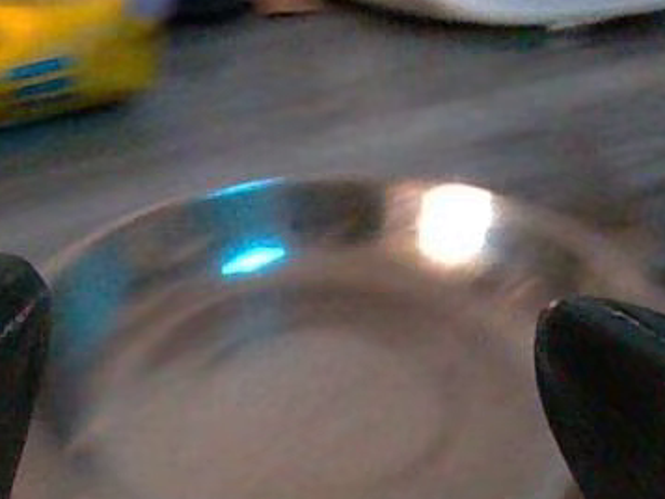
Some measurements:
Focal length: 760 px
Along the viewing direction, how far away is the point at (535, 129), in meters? 0.353 m
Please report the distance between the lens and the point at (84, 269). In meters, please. 0.205 m
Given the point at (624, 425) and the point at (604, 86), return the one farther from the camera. the point at (604, 86)
